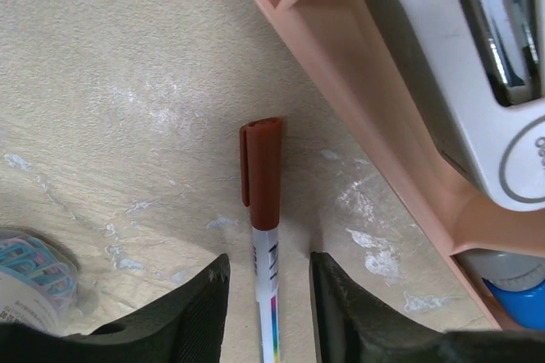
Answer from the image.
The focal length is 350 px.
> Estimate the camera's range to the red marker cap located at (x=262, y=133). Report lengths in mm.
116 mm
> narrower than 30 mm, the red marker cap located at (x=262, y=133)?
Yes
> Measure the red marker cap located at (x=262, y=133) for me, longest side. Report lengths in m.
0.041 m
